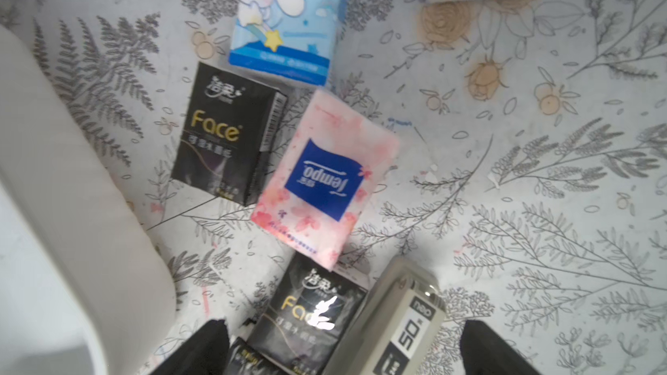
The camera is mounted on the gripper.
Where is the box near x=44, y=189 vertically relative to where my hand is pointing, in the wrist camera image in cm? Up 2.8cm.
How far forward along the approach axis does the box near x=44, y=189 sit relative to the gripper's fingertips in cm? Approximately 4.7cm.
distance camera the black-and-silver stapler near x=388, y=349
I need it in cm. Approximately 13.4cm.
The gripper should point straight at the black-and-silver stapler near x=388, y=349. How far must it move in each in-plane direction in cm? Right 2.1cm and down 4.2cm.
left or right to line up w/ the box near x=44, y=189? Left.
